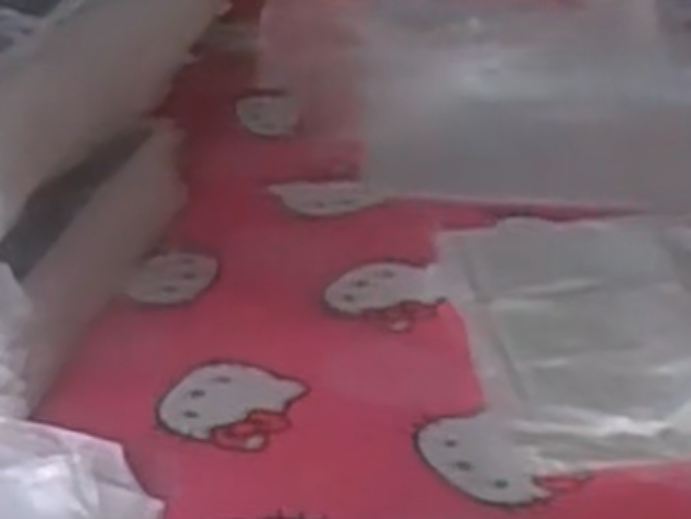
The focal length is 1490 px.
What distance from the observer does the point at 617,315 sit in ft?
2.93

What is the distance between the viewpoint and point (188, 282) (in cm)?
95.8

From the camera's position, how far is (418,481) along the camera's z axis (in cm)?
77.8

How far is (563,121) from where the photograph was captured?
1.18 metres

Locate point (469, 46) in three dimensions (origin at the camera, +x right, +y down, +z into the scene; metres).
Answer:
(0.098, -0.168, 1.230)

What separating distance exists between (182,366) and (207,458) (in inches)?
4.06

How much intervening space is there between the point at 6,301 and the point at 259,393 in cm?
16.1

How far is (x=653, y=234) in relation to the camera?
984 millimetres

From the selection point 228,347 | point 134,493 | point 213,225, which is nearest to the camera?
point 134,493

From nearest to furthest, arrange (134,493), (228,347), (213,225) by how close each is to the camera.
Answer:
(134,493), (228,347), (213,225)

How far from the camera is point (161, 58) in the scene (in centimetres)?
92.6

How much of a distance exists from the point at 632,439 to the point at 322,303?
8.87 inches

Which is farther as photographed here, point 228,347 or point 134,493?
point 228,347

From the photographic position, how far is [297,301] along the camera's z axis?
0.94 m

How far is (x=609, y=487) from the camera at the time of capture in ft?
2.55

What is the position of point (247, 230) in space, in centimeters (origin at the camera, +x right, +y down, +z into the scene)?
(-6.7, -1.9, 101.5)

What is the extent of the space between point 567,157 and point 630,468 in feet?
1.27

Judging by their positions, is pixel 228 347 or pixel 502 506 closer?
pixel 502 506

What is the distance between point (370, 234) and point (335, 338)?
0.415ft

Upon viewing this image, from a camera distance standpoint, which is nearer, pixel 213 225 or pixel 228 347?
pixel 228 347

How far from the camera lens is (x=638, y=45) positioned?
1306 millimetres

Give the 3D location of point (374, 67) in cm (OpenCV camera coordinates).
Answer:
(2.1, -15.1, 121.3)

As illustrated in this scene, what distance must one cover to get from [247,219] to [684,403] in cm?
34.2
